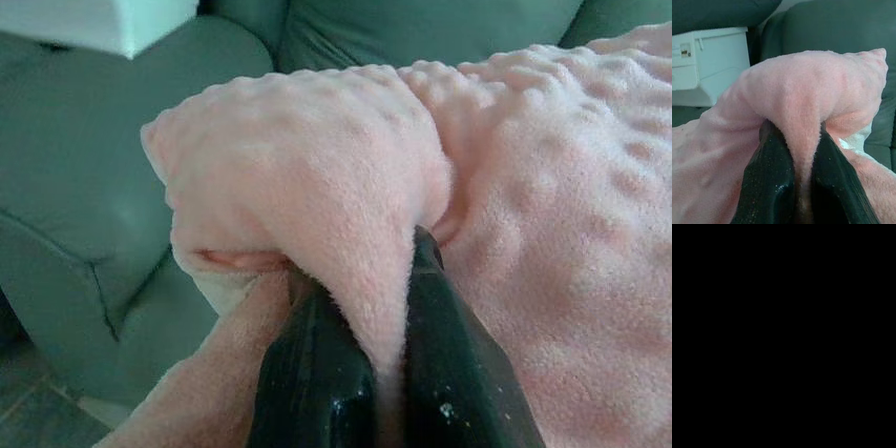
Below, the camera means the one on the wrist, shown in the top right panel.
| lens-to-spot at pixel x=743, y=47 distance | 90.6 cm. |
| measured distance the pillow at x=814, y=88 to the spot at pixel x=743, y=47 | 91.0 cm. |
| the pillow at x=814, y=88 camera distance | 7.4 cm. |
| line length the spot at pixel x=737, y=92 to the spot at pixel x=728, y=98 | 1.0 cm. |
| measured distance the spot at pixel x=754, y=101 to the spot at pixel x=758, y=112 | 0.5 cm. |
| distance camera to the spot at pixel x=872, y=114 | 12.7 cm. |
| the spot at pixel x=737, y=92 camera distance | 10.7 cm. |
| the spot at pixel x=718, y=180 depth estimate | 10.3 cm. |
